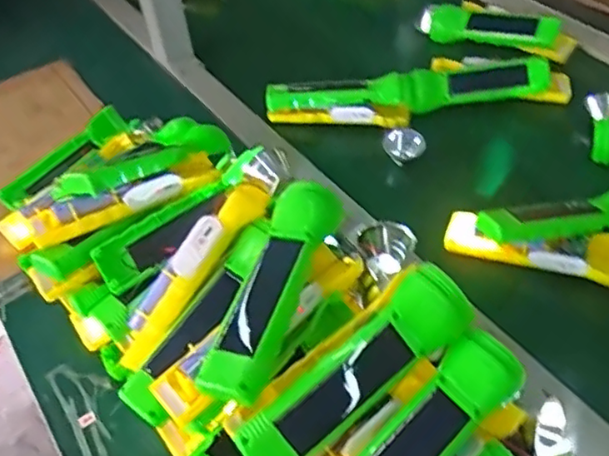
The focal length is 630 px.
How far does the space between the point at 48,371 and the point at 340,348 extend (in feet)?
0.921

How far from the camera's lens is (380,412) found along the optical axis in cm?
39.2

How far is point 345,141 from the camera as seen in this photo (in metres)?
0.787

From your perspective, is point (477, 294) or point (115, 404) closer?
point (115, 404)

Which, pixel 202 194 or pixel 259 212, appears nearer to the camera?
pixel 259 212

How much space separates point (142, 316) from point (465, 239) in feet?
0.973

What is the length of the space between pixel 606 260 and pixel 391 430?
284mm

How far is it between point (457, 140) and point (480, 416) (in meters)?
0.388

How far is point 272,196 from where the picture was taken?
1.537 feet

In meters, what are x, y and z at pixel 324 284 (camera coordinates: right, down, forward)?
(0.014, 0.039, 0.433)

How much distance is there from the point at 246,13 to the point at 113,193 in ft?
1.980

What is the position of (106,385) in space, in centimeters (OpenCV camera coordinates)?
(-16.1, 12.9, 51.8)

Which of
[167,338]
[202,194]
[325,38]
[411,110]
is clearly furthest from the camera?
[325,38]

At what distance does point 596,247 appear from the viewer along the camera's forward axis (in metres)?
0.545

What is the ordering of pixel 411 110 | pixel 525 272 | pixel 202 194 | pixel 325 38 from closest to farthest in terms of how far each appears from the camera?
pixel 202 194
pixel 525 272
pixel 411 110
pixel 325 38

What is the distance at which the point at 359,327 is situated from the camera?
15.88 inches

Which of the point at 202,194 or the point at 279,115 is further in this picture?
the point at 279,115

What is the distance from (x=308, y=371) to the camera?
0.388 m

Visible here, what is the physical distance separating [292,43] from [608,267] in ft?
2.278

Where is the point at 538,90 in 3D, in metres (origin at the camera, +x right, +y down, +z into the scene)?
(0.274, -0.162, 0.721)

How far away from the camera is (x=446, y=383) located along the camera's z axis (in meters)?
0.383

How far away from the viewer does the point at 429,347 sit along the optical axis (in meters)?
0.387

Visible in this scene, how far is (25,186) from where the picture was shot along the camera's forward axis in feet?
2.270
